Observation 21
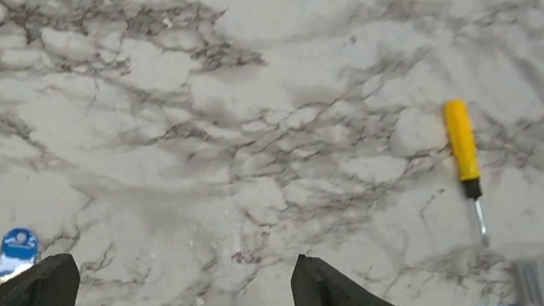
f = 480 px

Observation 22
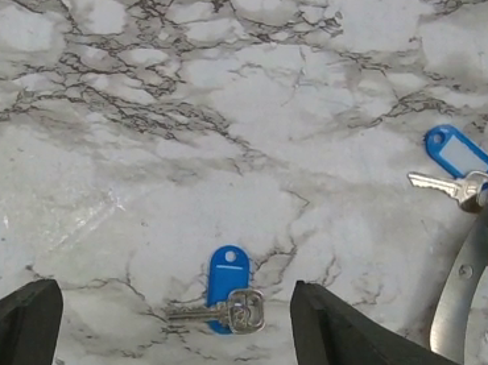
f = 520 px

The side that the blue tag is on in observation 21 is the left.
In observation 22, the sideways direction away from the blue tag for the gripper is left.
